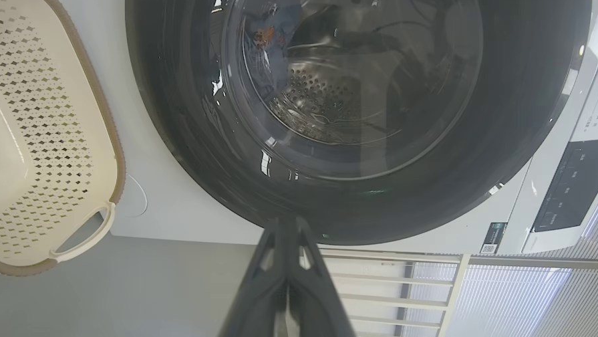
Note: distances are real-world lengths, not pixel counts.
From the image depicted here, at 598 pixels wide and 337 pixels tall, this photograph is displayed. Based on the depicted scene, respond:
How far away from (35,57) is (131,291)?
1.606ft

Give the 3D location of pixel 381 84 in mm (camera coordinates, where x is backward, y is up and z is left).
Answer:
(-408, 105, -103)

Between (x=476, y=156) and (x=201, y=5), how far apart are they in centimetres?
34.8

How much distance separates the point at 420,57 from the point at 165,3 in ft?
0.940

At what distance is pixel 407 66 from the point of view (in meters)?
0.389

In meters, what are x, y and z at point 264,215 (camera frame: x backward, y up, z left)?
(-0.450, -0.066, 0.048)

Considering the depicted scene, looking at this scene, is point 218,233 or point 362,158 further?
point 218,233

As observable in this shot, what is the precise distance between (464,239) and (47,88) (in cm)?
61.4

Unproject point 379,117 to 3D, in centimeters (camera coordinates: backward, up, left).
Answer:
(-42.4, 6.6, -10.5)

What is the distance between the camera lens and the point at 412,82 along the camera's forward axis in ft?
1.289

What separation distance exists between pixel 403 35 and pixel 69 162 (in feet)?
1.583

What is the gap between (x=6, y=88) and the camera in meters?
0.409

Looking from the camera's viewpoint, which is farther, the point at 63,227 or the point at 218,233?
the point at 218,233

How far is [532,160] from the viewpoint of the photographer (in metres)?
0.400

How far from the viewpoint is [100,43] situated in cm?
39.4

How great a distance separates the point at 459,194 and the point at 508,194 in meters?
0.091

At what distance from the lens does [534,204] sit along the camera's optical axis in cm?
43.8

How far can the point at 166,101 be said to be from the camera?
15.13 inches

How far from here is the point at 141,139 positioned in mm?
466

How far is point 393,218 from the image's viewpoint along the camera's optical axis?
1.414 feet
